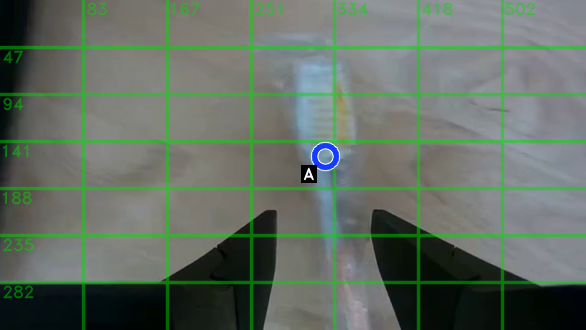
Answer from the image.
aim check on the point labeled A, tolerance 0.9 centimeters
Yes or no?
no
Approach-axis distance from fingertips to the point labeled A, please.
Looks like 1.3 centimeters.
